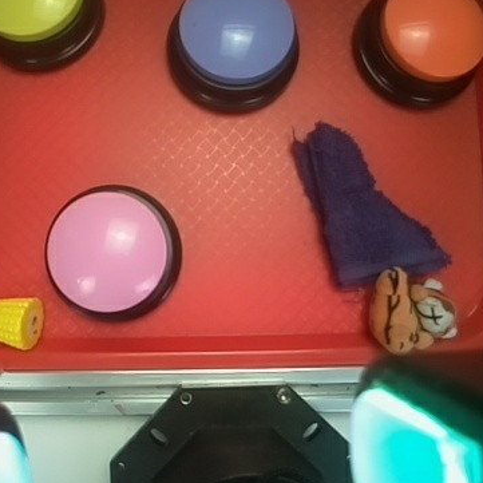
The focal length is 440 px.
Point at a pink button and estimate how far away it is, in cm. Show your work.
Position in the image: (111, 249)
Edge pixels: (46, 253), (181, 253)
Apparent size = 181 - 46 = 135 px
Physical size: about 8.2 cm
Distance from the camera = focal length * physical size / apparent size = 440 * 8.2 / 135 = 26.7 cm
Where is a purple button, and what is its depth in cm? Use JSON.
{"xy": [233, 32], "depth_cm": 26.6}
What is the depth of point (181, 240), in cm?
29.6
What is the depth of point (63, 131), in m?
0.296
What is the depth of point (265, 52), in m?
0.267
